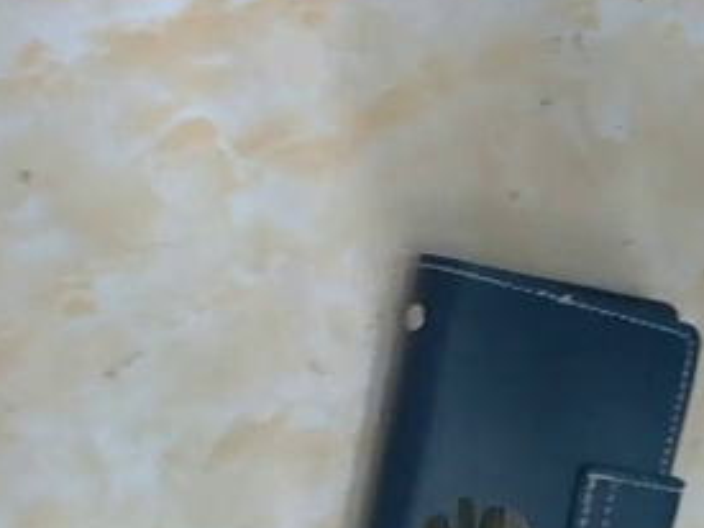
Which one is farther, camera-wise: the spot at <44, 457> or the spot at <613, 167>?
the spot at <613, 167>

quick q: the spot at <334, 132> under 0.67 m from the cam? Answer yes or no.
yes

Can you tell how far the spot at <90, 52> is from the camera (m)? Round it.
0.25 m

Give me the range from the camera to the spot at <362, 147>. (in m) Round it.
0.27 m

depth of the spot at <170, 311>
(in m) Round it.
0.26 m

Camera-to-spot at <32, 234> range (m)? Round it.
0.25 m

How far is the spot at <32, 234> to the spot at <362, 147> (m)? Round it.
0.08 m

